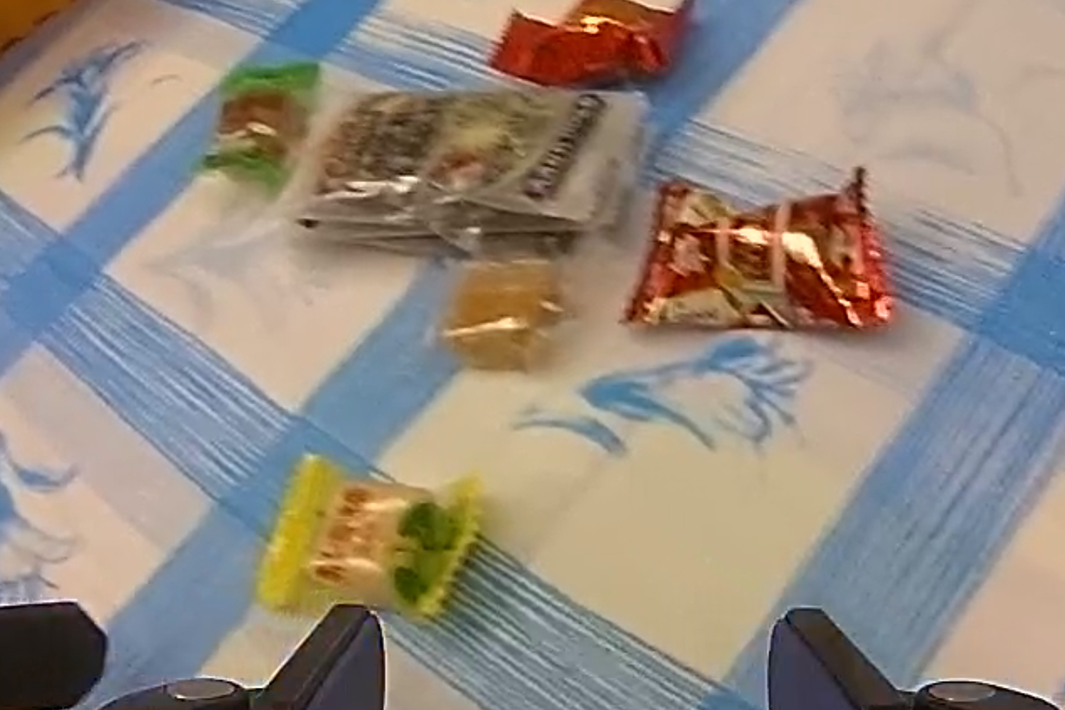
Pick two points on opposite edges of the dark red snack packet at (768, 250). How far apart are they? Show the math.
Actual span ≈ 4.9 cm
Edge pixels: (648, 250), (884, 250)
Apparent span = 884 - 648 = 236 px
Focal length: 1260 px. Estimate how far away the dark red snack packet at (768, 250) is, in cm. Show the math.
Depth = focal length * actual span / apparent span = 1260 * 4.9 / 236 = 26.2 cm
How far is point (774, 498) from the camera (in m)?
0.23
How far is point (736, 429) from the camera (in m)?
0.24
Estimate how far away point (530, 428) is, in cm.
25.7
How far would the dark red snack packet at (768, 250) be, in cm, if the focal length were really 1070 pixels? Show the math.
Depth = focal length * actual span / apparent span = 1070 * 4.9 / 236 = 22.2 cm
